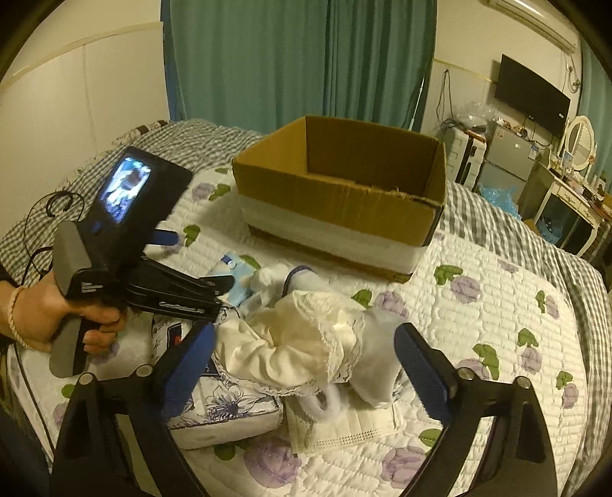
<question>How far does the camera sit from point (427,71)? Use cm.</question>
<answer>129.0 centimeters.</answer>
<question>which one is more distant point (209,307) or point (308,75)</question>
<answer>Point (308,75).</answer>
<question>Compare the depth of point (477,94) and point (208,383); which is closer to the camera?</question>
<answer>Point (208,383).</answer>
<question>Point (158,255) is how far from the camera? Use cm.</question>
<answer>29.1 centimeters.</answer>
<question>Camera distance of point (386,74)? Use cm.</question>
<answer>147.0 centimeters.</answer>
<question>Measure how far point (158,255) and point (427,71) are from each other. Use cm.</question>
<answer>218.6 centimeters.</answer>
